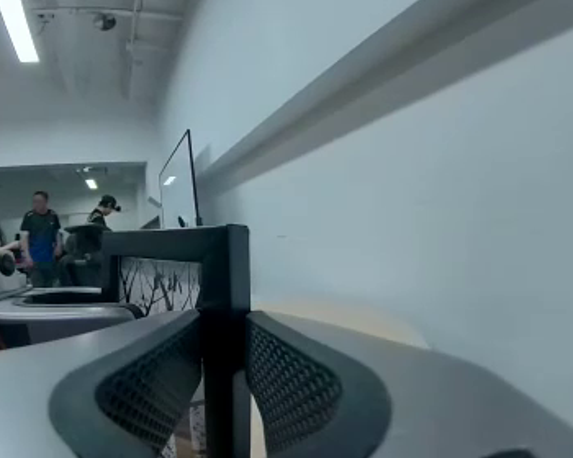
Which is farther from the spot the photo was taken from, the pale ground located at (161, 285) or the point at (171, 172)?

point at (171, 172)

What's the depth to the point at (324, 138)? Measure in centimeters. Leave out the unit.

89.2

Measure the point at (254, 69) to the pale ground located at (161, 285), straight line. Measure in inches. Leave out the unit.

41.9

